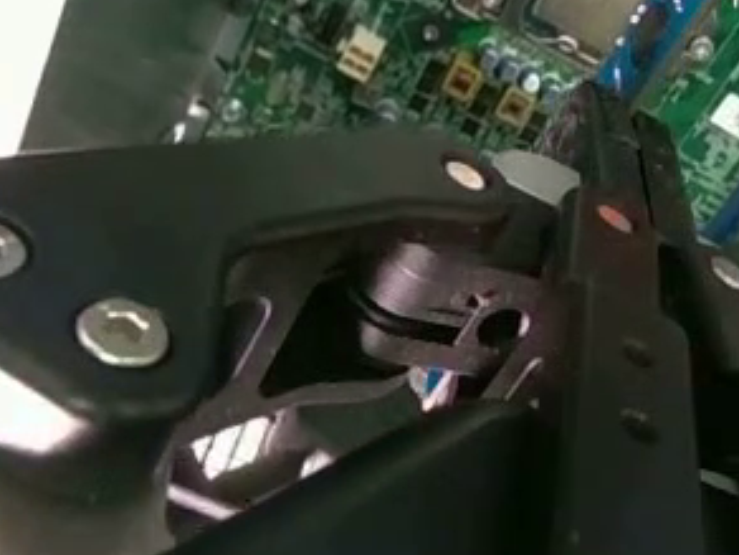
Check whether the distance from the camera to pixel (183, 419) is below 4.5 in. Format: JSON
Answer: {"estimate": true}
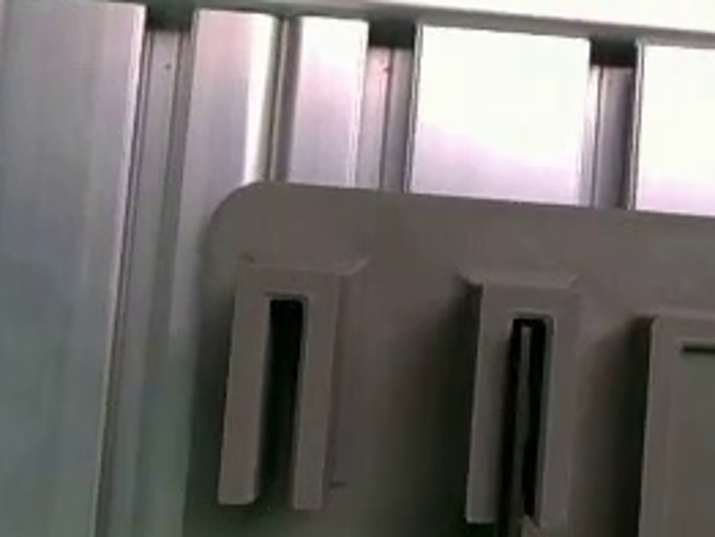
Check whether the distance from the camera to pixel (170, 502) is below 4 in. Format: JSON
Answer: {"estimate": false}
